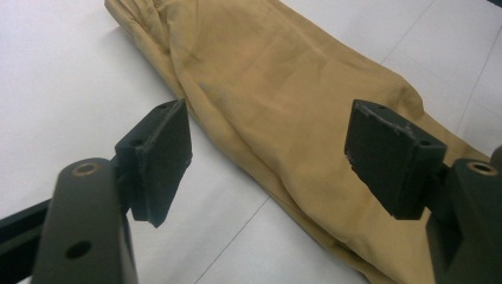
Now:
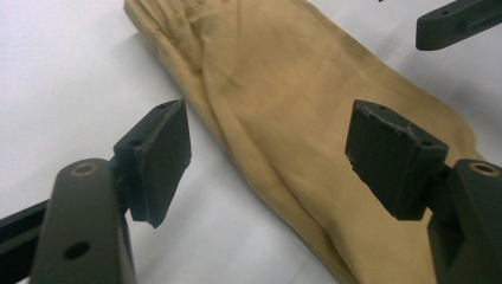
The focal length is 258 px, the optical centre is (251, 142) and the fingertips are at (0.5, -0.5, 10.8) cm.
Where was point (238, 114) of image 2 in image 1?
[199, 82]
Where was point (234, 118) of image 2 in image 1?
[196, 85]
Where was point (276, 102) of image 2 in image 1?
[231, 70]
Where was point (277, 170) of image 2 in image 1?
[233, 125]
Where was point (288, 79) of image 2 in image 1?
[241, 52]
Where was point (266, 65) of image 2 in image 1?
[222, 41]
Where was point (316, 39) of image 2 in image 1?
[267, 19]
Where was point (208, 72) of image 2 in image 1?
[174, 49]
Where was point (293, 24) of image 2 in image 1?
[245, 7]
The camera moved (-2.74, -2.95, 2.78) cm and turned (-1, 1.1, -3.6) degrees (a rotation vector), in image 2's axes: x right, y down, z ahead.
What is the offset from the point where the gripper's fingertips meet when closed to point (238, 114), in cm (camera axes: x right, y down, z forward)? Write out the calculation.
Same point in image 1: (199, 82)
Lens distortion: small
With the camera's turn undone = (199, 82) rotated by (1, -1.1, 3.6) degrees = (198, 74)
Shift in x = 198 - 238 = -40 px
Pixels from centre = 198 - 251 = -53 px
Depth = (focal length * move right - pixels from centre * move ahead) / shift = (258 * (-2.74) - (-53) * 2.78) / (-40) = (-706.92 - (-147.34)) / (-40) = -559.58 / (-40) = 14.0 cm
Right of the camera = (x - centre x) * depth / focal length = (238 - 251) * 14.0 / 258 = -0.7 cm
Down from the camera = (y - centre y) * depth / focal length = (114 - 142) * 14.0 / 258 = -1.5 cm
From the fingertips = (right, down, depth) - fingertips = (-0.7, -1.5, 14.0) - (0.5, -0.5, 10.8) = (-1.2, -1.0, 3.2) cm
Would the fingertips close on that exact spot? no
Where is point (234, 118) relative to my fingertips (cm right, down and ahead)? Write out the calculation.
Same point in image 1: (196, 85)
Lens distortion: small
With the camera's turn undone = (196, 85) rotated by (1, -1.1, 3.6) degrees = (194, 76)
Shift in y = 76 - 118 = -42 px
Pixels from centre = 76 - 142 = -66 px
Depth = (focal length * move down - pixels from centre * move ahead) / shift = (258 * (-2.95) - (-66) * 2.78) / (-42) = (-761.1 - (-183.48)) / (-42) = -577.62 / (-42) = 13.8 cm
Right of the camera = (x - centre x) * depth / focal length = (234 - 251) * 13.8 / 258 = -0.9 cm
Down from the camera = (y - centre y) * depth / focal length = (118 - 142) * 13.8 / 258 = -1.3 cm
From the fingertips = (right, down, depth) - fingertips = (-0.9, -1.3, 13.8) - (0.5, -0.5, 10.8) = (-1.4, -0.8, 3.0) cm
Would the fingertips close on that exact spot? no
